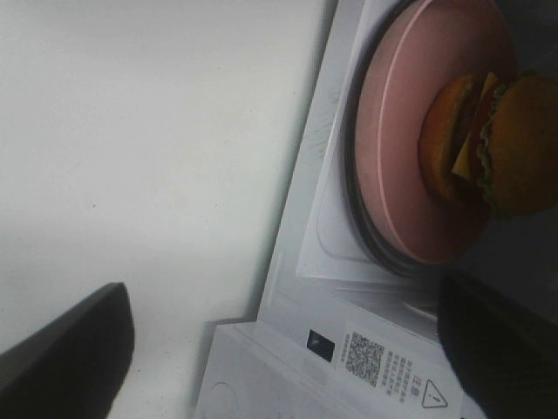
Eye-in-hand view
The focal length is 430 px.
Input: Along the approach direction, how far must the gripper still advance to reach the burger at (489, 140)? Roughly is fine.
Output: Close to 17 cm.
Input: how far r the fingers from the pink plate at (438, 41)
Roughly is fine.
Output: 28 cm away.
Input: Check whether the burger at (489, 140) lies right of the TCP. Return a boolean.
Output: True
